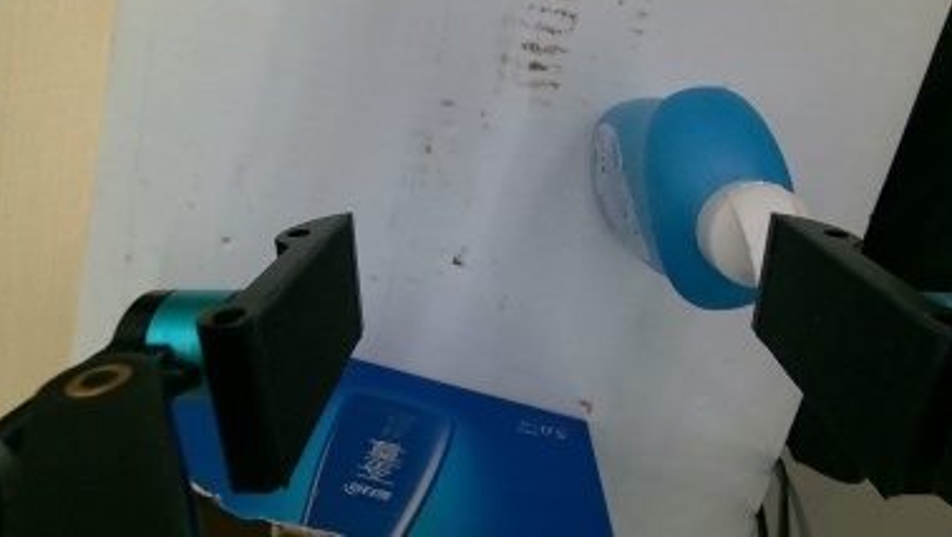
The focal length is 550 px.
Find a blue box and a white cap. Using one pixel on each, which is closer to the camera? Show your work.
Blue box: pixel (434, 460), depth ≈ 29.0 cm
White cap: pixel (744, 202), depth ≈ 16.7 cm
Comparison: 16.7 < 29.0
Closer: white cap
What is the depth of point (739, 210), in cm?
16.7
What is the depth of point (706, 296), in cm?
20.1
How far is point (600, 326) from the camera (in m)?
0.373
